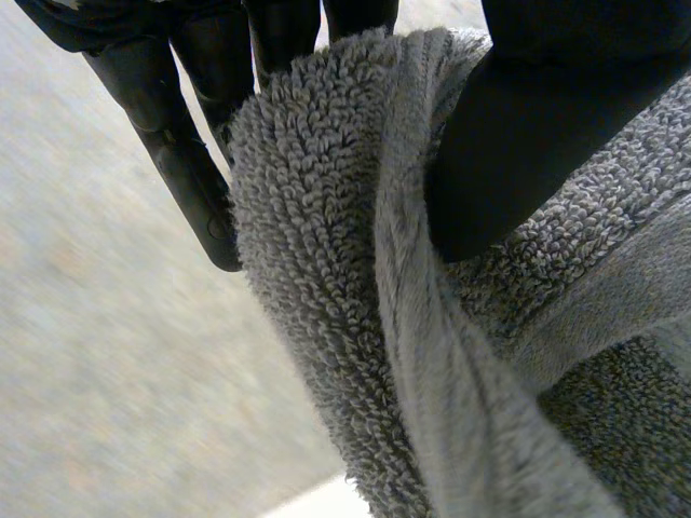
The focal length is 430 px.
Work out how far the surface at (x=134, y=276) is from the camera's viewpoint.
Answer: roughly 0.541 m
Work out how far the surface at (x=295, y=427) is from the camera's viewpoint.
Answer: roughly 0.584 m
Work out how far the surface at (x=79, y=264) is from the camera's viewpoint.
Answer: roughly 0.523 m
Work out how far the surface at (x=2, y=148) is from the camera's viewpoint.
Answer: roughly 0.510 m
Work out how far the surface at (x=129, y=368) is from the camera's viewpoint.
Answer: roughly 0.527 m
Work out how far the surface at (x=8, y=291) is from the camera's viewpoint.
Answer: roughly 0.496 m
